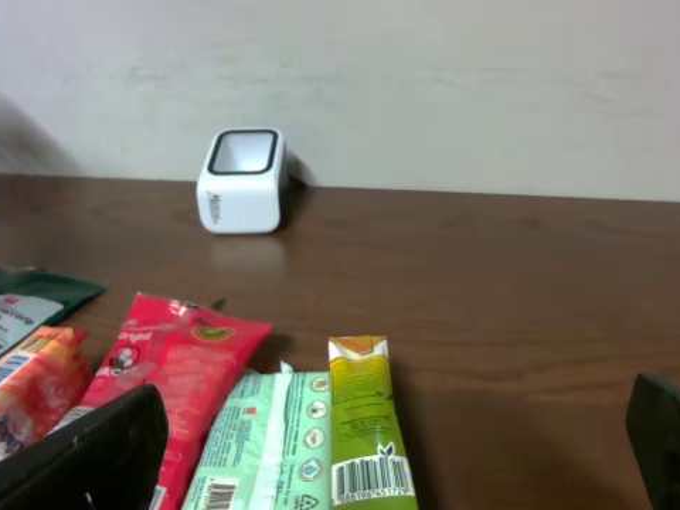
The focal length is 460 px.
Suppose the picture is reflected across a vertical line. Would the orange packet at (3, 410) then sit to the left or right of the barcode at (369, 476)?
[A] left [B] right
-> B
Which side, right or left, should the arm veer to deliberately nudge the green packet at (26, 298)?
[A] left [B] right
-> A
Starting at the barcode and applying the offset to the orange packet at (3, 410) twice, on which side of the orange packet at (3, 410) do you land, left or right?
[A] left [B] right
-> A
First claim: the green packet at (26, 298) is nearer the camera than the orange packet at (3, 410). Second claim: the orange packet at (3, 410) is nearer the camera than the green packet at (26, 298). Which is false, the second claim or the first claim?
[A] the first claim [B] the second claim
-> A
To put the green packet at (26, 298) dead centre, is aiming the camera a bit more to the left the correct fix?
[A] yes [B] no
-> A
